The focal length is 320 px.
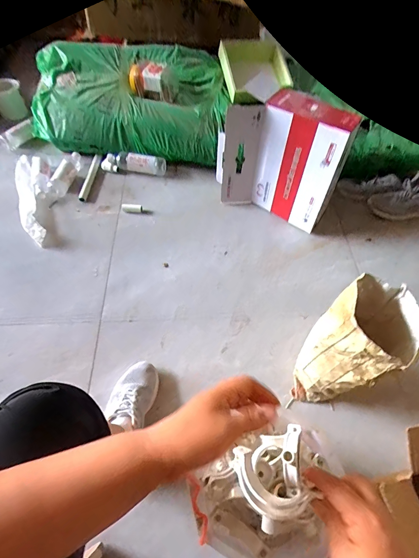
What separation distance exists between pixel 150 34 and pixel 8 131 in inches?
33.22

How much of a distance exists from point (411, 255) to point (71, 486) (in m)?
1.175

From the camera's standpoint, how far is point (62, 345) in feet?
2.764

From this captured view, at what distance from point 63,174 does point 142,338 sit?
770 mm

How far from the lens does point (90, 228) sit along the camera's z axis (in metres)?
1.107

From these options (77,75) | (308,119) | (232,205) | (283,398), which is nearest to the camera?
(283,398)

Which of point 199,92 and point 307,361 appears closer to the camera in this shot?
point 307,361

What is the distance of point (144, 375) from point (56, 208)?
2.493 ft

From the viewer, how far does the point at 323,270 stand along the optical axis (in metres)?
1.024

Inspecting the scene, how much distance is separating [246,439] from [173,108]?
123.3 cm

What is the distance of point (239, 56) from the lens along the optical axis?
136.1 centimetres

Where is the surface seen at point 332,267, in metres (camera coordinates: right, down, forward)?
(0.403, -0.035, 1.030)

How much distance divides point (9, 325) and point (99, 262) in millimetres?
308

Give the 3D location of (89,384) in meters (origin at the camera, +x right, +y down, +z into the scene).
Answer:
(-0.300, 0.266, 0.792)

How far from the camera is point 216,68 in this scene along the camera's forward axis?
1.325 meters

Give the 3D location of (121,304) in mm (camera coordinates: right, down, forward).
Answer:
(-256, 75, 926)

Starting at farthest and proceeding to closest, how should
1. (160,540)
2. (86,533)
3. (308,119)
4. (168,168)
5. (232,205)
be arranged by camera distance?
1. (168,168)
2. (232,205)
3. (308,119)
4. (160,540)
5. (86,533)

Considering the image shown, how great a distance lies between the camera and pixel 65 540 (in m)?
0.239

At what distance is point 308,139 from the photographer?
946 mm

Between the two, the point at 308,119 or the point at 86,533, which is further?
the point at 308,119

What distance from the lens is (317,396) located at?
30.21 inches

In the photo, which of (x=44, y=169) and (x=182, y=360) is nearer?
(x=182, y=360)

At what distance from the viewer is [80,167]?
4.369 feet
